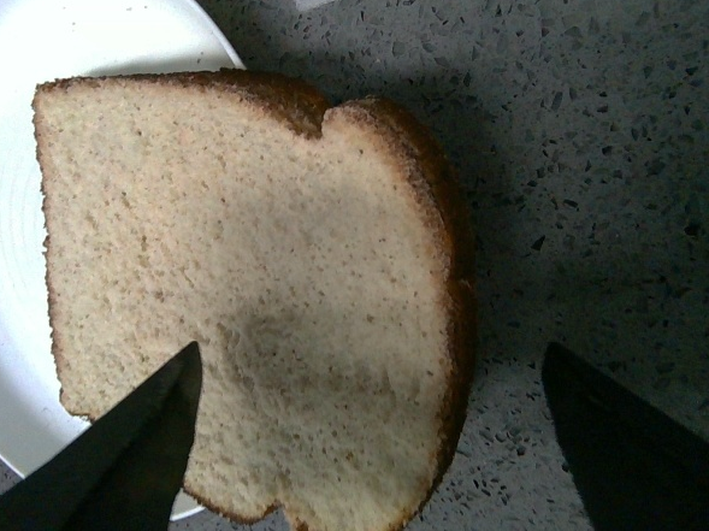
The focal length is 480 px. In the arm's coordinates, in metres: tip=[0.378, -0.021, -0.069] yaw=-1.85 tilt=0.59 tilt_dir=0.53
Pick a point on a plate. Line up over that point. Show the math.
Plate: at (28, 19)
Where the gripper would land: (361, 355)
Gap right in the picture ≈ -0.122 m
Gap up in the picture ≈ 0.087 m
Picture right, in the arm's axes = (cos(yaw), sin(yaw)) = (cos(-1.85), sin(-1.85)) = (-0.276, -0.961)
Picture up, in the arm's axes = (-sin(yaw), cos(yaw)) = (0.961, -0.276)
Move = gap right × picture right + gap up × picture up = -0.122 × (-0.276, -0.961) + 0.087 × (0.961, -0.276) = (0.117, 0.093) m
New position = tip + move = (0.378, -0.021) + (0.117, 0.093) = (0.495, 0.072) m
Length of the move = √(0.117² + 0.093²) = 0.149 m
Lined up already (within 0.02 m)? 0.149 ≥ 0.02, so no
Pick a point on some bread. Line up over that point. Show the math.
Bread: at (242, 217)
Where the gripper would land: (361, 355)
Gap right in the picture ≈ -0.027 m
Gap up in the picture ≈ 0.029 m
Picture right, in the arm's axes = (cos(yaw), sin(yaw)) = (cos(-1.85), sin(-1.85)) = (-0.276, -0.961)
Picture up, in the arm's axes = (-sin(yaw), cos(yaw)) = (0.961, -0.276)
Move = gap right × picture right + gap up × picture up = -0.027 × (-0.276, -0.961) + 0.029 × (0.961, -0.276) = (0.035, 0.018) m
New position = tip + move = (0.378, -0.021) + (0.035, 0.018) = (0.413, -0.003) m
Length of the move = √(0.035² + 0.018²) = 0.039 m
Lined up already (within 0.02 m)? 0.039 ≥ 0.02, so no
